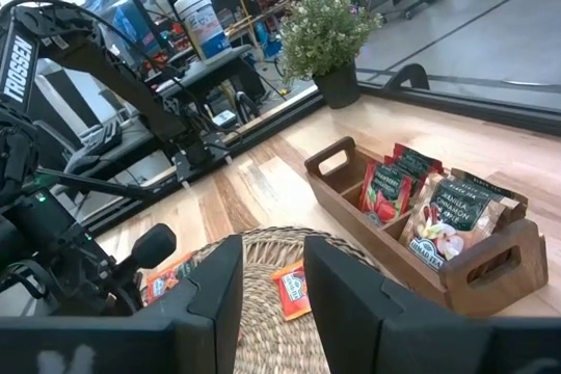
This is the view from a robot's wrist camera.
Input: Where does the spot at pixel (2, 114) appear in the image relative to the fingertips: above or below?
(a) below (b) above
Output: (b) above
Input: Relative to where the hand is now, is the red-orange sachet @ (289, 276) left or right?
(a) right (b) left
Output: (a) right
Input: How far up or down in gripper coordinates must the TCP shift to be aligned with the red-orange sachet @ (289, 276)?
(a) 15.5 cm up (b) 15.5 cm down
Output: (b) 15.5 cm down
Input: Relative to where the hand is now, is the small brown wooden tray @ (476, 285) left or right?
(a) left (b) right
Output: (b) right
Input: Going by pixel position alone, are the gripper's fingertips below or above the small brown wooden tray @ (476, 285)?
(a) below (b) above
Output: (b) above
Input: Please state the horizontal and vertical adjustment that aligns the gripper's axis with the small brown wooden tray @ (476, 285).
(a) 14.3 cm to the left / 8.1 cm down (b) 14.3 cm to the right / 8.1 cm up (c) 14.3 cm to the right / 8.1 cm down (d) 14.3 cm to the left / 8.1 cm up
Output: (c) 14.3 cm to the right / 8.1 cm down
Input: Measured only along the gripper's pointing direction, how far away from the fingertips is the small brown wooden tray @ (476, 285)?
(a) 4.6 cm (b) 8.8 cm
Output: (b) 8.8 cm
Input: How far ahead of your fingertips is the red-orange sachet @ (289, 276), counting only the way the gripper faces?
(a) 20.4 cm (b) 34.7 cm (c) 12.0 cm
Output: (a) 20.4 cm
